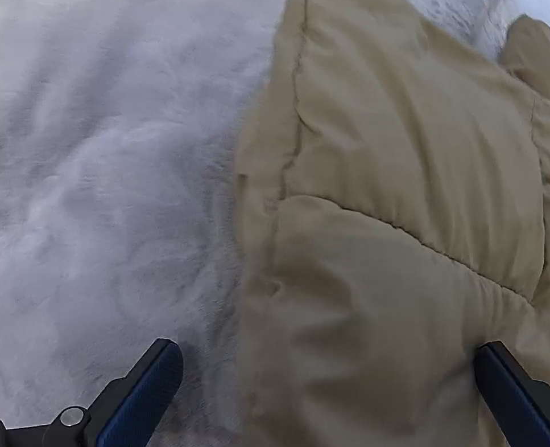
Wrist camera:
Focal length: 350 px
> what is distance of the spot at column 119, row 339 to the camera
It's 0.112 m away.
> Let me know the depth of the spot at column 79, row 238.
About 0.123 m.
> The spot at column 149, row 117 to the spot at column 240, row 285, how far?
They're about 0.084 m apart.
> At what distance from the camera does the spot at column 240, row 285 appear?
It's about 0.126 m away.
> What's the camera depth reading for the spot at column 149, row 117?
I'd estimate 0.146 m.
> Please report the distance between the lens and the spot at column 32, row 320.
0.106 m.
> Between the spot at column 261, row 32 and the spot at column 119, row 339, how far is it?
I get 0.162 m.
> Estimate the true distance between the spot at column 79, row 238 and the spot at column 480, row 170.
0.161 m or so.
